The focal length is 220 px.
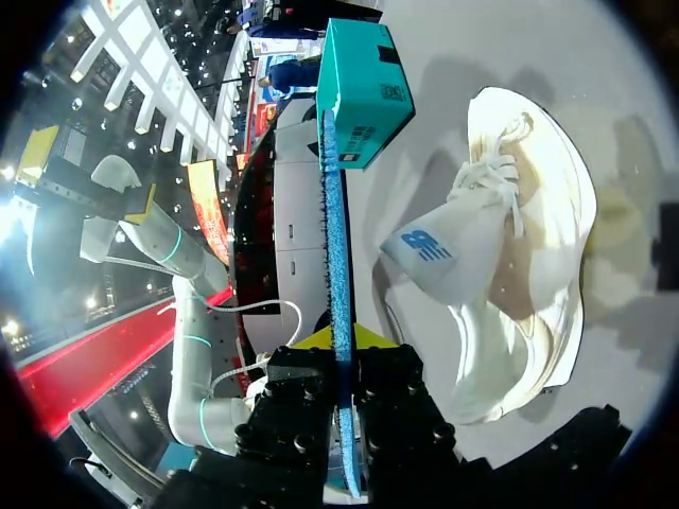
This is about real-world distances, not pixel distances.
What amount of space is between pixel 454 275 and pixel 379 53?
0.47 meters

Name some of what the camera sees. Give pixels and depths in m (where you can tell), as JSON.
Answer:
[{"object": "insole", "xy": [337, 266]}, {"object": "shoe", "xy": [530, 266], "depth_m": 0.096}]

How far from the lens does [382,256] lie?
0.60 meters

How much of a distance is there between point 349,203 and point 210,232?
17.327 ft

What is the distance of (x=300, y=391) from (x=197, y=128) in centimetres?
744.3

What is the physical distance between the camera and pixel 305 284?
8.368ft

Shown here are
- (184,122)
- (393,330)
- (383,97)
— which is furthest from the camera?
(184,122)

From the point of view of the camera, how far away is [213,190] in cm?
496.9

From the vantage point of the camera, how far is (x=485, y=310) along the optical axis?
0.512ft

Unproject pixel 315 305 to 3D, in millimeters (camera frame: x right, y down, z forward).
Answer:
(-334, 725, 2552)

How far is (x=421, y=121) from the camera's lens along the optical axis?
33.4cm

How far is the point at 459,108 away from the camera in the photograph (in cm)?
23.6

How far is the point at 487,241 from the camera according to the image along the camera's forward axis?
4.29 inches

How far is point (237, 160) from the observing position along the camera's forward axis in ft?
17.94

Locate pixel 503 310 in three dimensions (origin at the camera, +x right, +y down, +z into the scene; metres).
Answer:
(0.089, 0.037, 0.098)

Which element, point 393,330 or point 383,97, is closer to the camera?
point 383,97

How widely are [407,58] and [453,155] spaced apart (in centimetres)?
24.5

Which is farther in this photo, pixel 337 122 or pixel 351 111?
pixel 337 122
